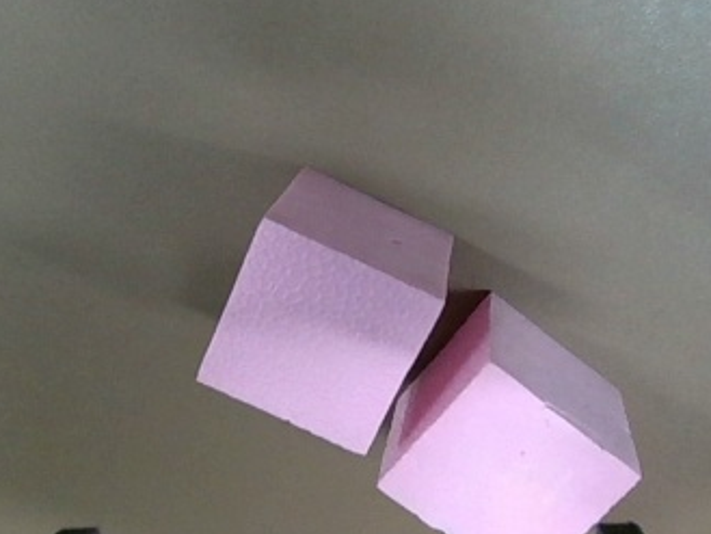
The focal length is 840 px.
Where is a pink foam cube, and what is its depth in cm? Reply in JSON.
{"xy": [338, 299], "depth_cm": 24.8}
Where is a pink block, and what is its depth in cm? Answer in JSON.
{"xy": [511, 455], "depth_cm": 25.9}
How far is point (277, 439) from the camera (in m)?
0.337
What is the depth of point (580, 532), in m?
0.264
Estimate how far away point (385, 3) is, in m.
0.284
